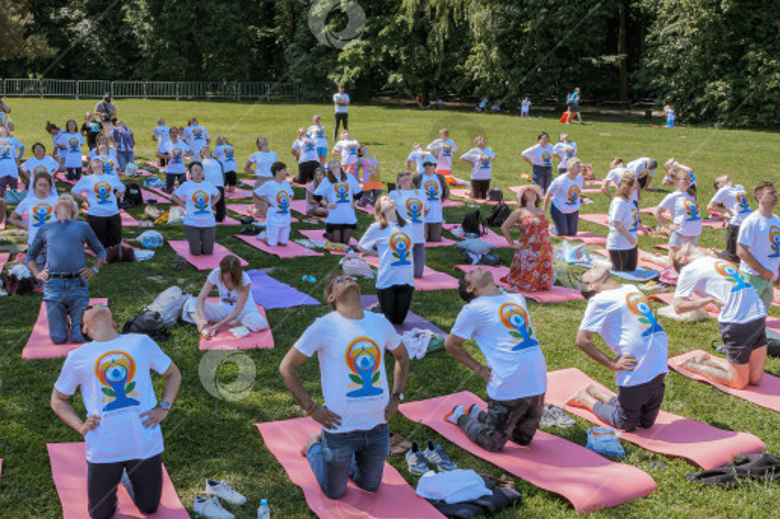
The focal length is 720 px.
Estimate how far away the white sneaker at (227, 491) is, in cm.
591.8
